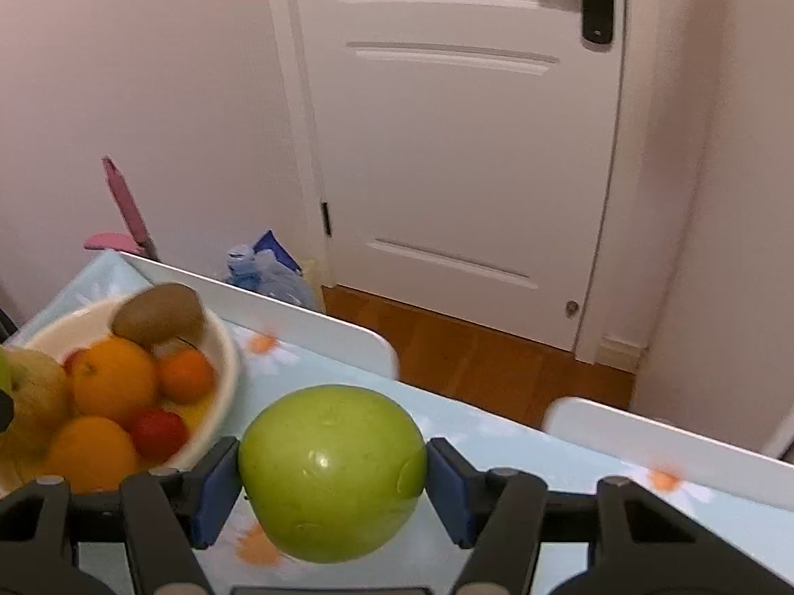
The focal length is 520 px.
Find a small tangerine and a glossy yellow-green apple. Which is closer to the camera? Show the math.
Small tangerine: at (186, 375), depth: about 32.3 cm
Glossy yellow-green apple: at (332, 475), depth: about 11.6 cm
Depths: 11.6 < 32.3
Answer: glossy yellow-green apple
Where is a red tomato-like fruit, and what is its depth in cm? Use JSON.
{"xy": [159, 430], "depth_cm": 29.2}
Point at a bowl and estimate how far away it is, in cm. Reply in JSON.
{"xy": [224, 351], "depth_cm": 32.8}
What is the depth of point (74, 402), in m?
0.303
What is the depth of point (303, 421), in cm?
12.4
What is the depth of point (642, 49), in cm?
73.3
